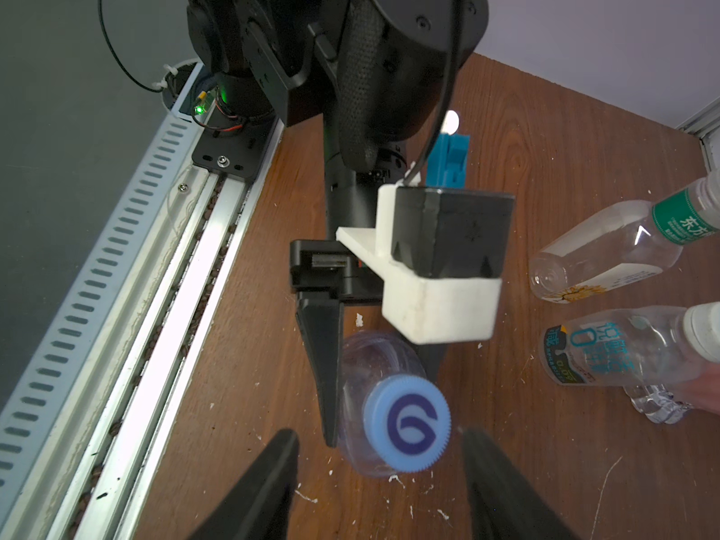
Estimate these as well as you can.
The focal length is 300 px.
The distance from the surface at [593, 199] to the surface at [556, 133] is 12.4 cm.
The distance from the surface at [284, 434] to the surface at [19, 28] is 57.0 cm.
The distance from the surface at [15, 364] to the surface at [504, 163] is 59.9 cm.
The extra depth of the surface at [504, 163] over the surface at [284, 434] is 37.6 cm.
The image puts the surface at [556, 133] at a depth of 51.1 cm.
In terms of distance to the camera, between the surface at [15, 364] and the surface at [19, 28] the larger belongs to the surface at [19, 28].
